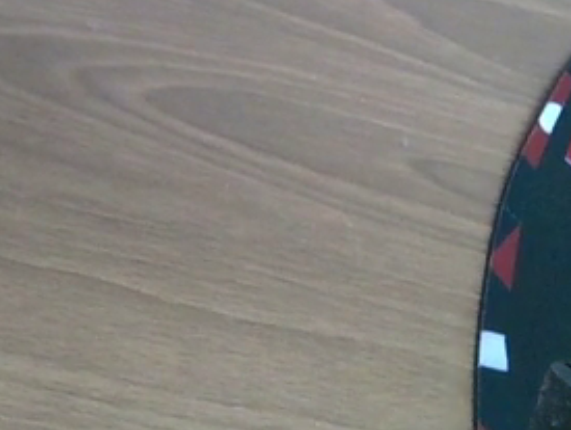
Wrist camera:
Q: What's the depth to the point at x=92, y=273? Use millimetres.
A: 240 millimetres.
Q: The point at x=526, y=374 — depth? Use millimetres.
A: 289 millimetres.
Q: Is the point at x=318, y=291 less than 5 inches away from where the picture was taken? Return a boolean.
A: False
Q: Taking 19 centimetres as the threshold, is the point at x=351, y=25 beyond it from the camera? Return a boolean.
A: True
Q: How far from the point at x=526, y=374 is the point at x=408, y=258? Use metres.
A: 0.053 metres.
